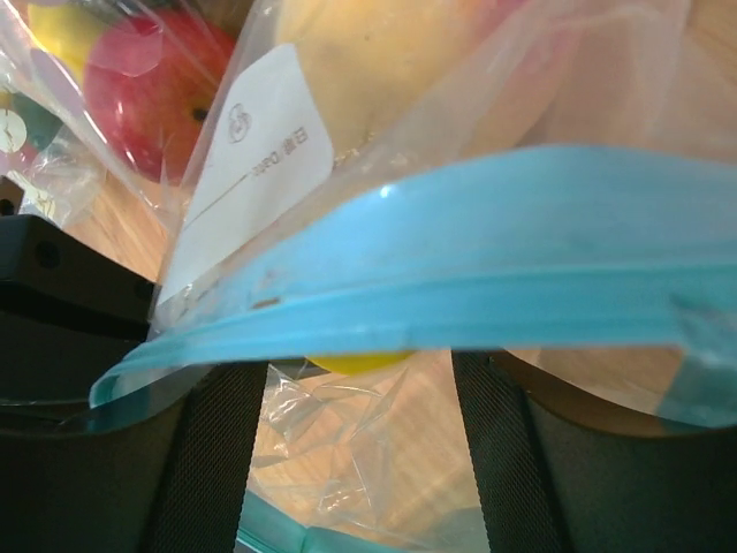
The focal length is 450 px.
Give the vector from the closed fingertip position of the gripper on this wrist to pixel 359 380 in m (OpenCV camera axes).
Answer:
(-0.001, 0.037, 0.092)

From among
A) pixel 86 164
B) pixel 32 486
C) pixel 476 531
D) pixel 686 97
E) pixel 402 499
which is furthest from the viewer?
pixel 86 164

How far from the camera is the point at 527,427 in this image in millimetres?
83

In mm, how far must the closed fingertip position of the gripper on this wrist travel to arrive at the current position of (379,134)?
85

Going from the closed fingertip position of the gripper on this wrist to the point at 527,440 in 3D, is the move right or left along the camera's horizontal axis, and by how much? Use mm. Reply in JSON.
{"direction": "right", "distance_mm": 32}

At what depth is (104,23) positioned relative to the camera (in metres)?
0.162

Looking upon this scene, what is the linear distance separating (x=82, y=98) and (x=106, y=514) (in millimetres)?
170

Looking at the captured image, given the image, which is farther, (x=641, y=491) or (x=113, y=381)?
(x=113, y=381)

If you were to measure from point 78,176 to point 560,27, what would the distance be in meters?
0.343

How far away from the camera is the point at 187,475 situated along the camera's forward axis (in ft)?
0.270

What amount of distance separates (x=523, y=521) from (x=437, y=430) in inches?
5.19

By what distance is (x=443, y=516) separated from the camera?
0.741 ft

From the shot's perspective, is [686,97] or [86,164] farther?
[86,164]

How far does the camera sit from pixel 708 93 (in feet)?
0.394

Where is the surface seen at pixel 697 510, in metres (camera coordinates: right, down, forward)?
(0.035, 0.024, 0.046)

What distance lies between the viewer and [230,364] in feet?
0.363

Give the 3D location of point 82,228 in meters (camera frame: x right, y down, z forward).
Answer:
(-0.293, -0.048, 0.460)

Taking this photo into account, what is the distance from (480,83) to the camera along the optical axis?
0.521 ft

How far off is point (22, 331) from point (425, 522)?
20.9 centimetres

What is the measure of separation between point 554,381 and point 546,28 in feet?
0.370

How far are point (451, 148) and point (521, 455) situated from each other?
0.119 metres

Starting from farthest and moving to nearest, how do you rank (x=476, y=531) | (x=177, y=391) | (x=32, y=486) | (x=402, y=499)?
(x=402, y=499), (x=476, y=531), (x=177, y=391), (x=32, y=486)

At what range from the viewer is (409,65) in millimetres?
172

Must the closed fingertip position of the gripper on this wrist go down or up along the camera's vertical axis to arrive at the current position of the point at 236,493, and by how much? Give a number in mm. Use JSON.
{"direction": "down", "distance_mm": 36}

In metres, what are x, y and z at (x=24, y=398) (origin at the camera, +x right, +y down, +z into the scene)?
(-0.085, 0.031, 0.110)

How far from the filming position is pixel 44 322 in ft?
0.399
